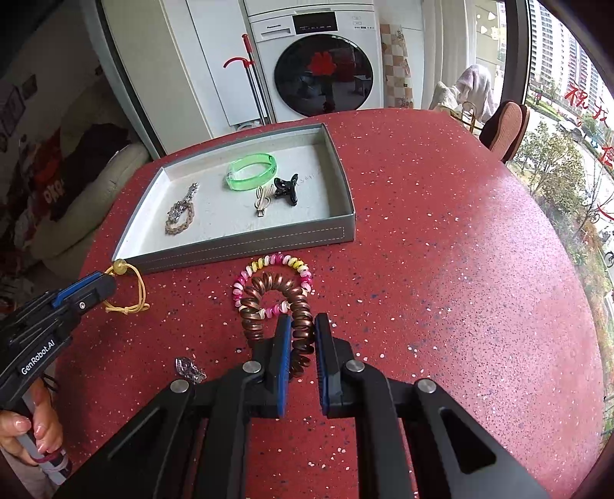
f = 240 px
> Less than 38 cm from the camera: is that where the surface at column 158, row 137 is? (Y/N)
N.
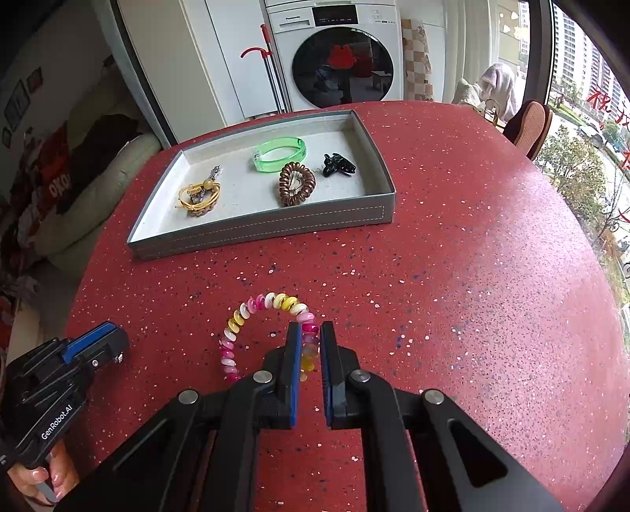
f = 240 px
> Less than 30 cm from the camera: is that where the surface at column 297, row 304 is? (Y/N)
Y.
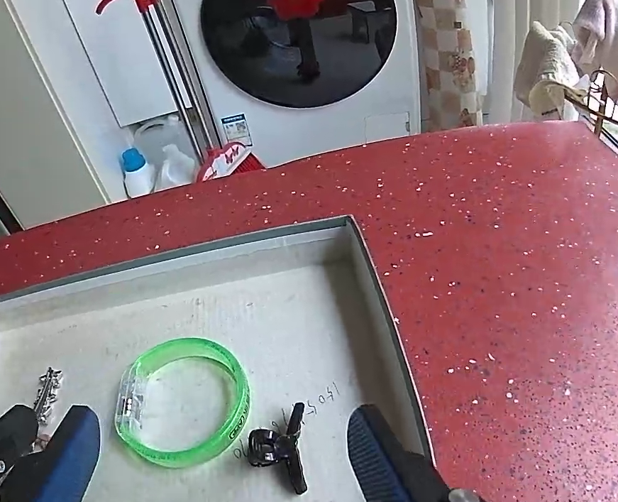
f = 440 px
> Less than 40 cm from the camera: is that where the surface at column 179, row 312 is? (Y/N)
Y.
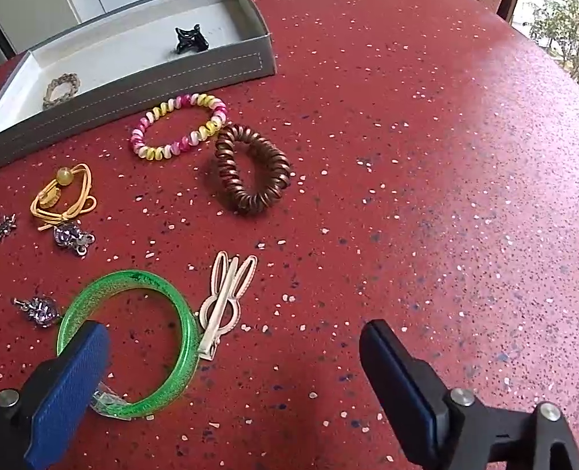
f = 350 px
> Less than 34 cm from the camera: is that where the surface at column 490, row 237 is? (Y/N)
Y.
